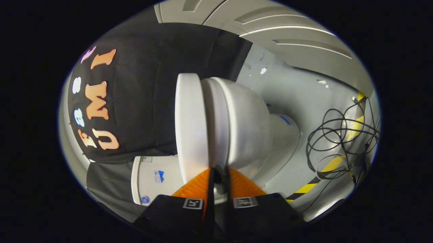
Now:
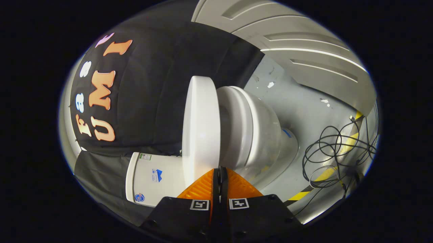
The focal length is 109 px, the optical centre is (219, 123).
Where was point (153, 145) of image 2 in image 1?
[156, 147]
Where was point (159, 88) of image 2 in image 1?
[151, 90]
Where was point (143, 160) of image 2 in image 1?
[145, 163]
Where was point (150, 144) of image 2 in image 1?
[154, 146]
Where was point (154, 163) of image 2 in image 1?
[155, 165]
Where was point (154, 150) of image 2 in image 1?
[158, 151]
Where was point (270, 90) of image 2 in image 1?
[264, 76]
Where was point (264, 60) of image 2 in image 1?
[253, 47]
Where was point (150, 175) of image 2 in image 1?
[153, 177]
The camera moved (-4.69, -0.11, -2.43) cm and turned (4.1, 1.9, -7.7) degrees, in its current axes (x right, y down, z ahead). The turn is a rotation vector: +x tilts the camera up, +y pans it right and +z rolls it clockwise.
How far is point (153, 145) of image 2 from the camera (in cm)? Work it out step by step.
In image 1: (156, 147)
Lens distortion: too large to triangulate
Estimated depth ≈ 127.7 cm
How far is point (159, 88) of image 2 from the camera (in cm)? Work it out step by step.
In image 1: (151, 90)
Lens distortion: too large to triangulate
Estimated depth ≈ 88.7 cm
